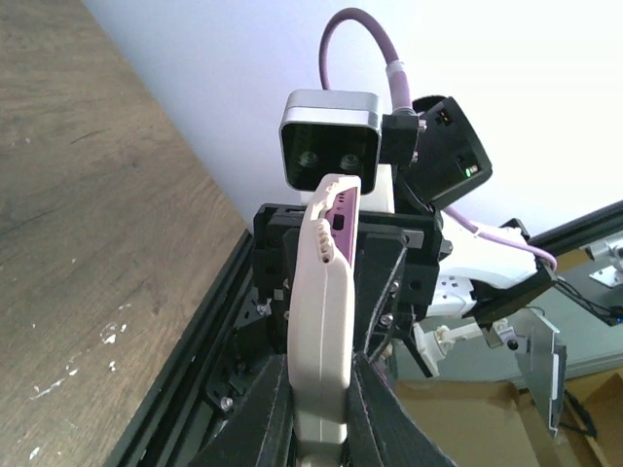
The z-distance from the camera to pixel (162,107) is 697 millimetres.
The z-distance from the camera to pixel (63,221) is 386 millimetres.
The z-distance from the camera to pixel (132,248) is 451 millimetres.
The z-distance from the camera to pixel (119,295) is 405 millimetres.
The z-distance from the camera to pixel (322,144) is 160 millimetres.
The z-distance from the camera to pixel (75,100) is 476 millimetres.
